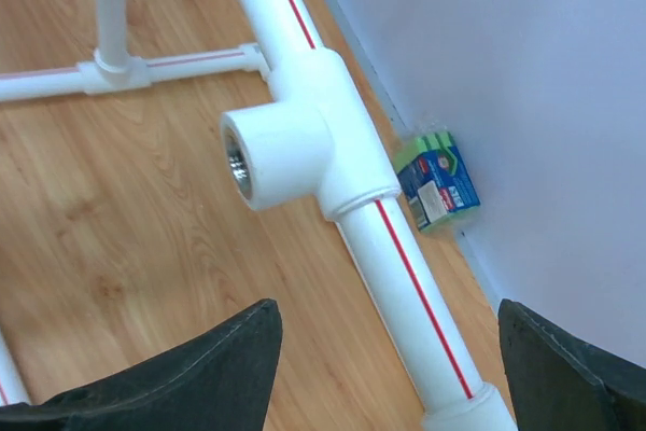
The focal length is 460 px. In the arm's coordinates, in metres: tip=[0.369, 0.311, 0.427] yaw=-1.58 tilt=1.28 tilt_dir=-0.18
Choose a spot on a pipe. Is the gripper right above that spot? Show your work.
Pipe: pixel (405, 291)
Spot straight below the gripper: (203, 391)
Gap right in the image ~ 0.020 m
Gap up in the image ~ 0.012 m
Image right, in the arm's axes = (cos(yaw), sin(yaw)) = (cos(-1.58), sin(-1.58)) = (-0.009, -1.000)
Image up, in the arm's axes = (-sin(yaw), cos(yaw)) = (1.000, -0.009)
Move = gap right * image right + gap up * image up = 0.020 * (-0.009, -1.000) + 0.012 * (1.000, -0.009) = (0.012, -0.020) m
Target = tip + move = (0.369, 0.311) + (0.012, -0.020) = (0.381, 0.291) m
Distance to move = sqrt(0.012**2 + (-0.020)**2) = 0.023 m
Lined up (within 0.02 m)? 0.023 >= 0.02, so no
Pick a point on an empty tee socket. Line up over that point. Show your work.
Empty tee socket: pixel (275, 151)
Spot straight below the gripper: (203, 391)
Gap right in the image ~ -0.035 m, after correcting for the viewing angle (in raw pixels, the point is right of the landing spot)
Gap up in the image ~ 0.056 m
Image right, in the arm's axes = (cos(yaw), sin(yaw)) = (cos(-1.58), sin(-1.58)) = (-0.009, -1.000)
Image up, in the arm's axes = (-sin(yaw), cos(yaw)) = (1.000, -0.009)
Move = gap right * image right + gap up * image up = -0.035 * (-0.009, -1.000) + 0.056 * (1.000, -0.009) = (0.056, 0.034) m
Target = tip + move = (0.369, 0.311) + (0.056, 0.034) = (0.425, 0.345) m
Distance to move = sqrt(0.056**2 + 0.034**2) = 0.066 m
Lined up before the move (within 0.02 m)? 0.066 >= 0.02, so no
